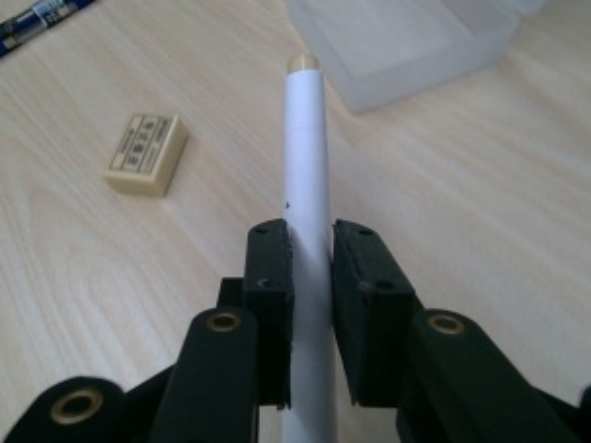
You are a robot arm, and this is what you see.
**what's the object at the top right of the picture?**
a translucent plastic container

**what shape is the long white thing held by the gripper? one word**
cylinder

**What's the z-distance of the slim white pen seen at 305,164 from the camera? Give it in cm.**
9.5 centimeters

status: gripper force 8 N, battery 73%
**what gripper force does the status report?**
8 N

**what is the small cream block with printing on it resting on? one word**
table

